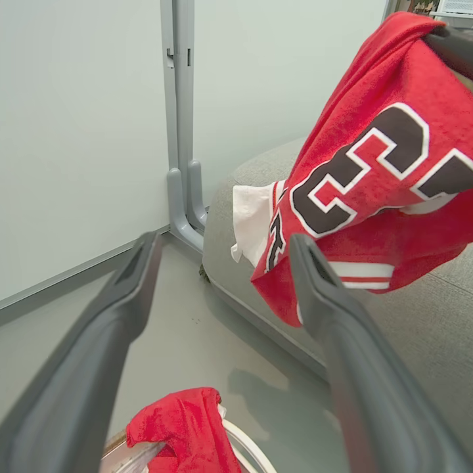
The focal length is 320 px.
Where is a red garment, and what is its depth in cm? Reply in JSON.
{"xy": [407, 145], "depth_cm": 16.8}
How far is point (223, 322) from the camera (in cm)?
72.6
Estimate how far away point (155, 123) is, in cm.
72.2
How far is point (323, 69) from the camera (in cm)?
106.0
